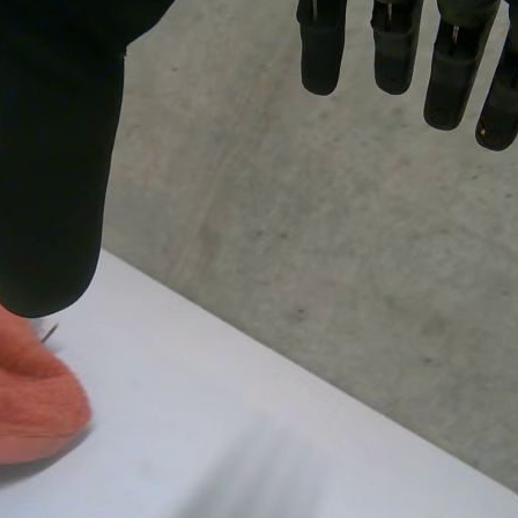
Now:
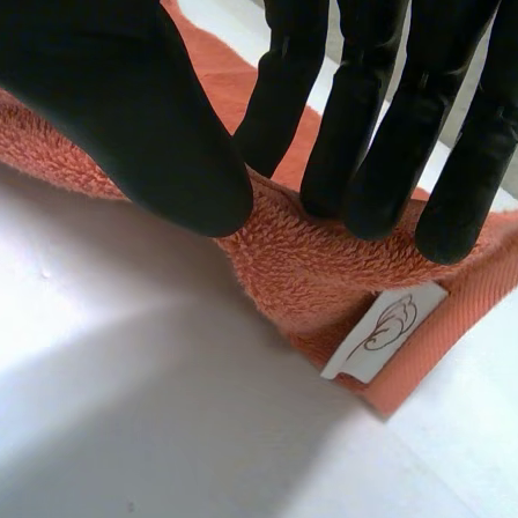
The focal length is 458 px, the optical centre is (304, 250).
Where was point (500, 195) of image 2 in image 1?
[281, 368]
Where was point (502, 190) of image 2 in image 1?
[285, 359]
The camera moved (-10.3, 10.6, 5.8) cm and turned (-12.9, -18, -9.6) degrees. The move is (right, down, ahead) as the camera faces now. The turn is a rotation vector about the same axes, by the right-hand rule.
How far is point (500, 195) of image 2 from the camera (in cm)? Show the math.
In image 1: (281, 368)
Lens distortion: small
Without the rotation = (281, 368) rotated by (12.9, 18, 9.6) degrees = (415, 271)
Parallax in x = 415 − 500 = -85 px
Pixels from centre = 415 − 304 = 111 px
Depth = (focal length × move right − pixels from centre × move ahead) / parallax = (458 × (-10.3) − 111 × 5.8) / (-85) = (-4717.4 − 643.8) / (-85) = -5361.2 / (-85) = 63.1 cm
